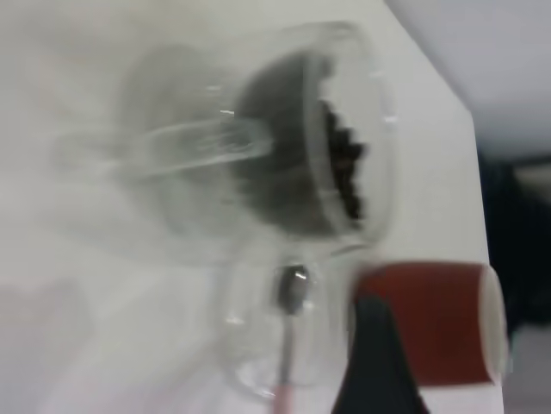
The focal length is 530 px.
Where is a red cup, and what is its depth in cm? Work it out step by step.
Position in the image: (446, 305)
Edges: (427, 262), (435, 385)
Span in the image = √((435 - 427)² + (385 - 262)²) = 123 px
Physical span ≈ 8.1 cm
Distance = focal length · physical span / span in the image = 530 · 8.1 / 123 = 34.9 cm
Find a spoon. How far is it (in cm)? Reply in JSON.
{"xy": [294, 280], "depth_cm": 31.1}
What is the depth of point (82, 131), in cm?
19.3
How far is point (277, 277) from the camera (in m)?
0.296
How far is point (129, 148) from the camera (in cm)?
21.1
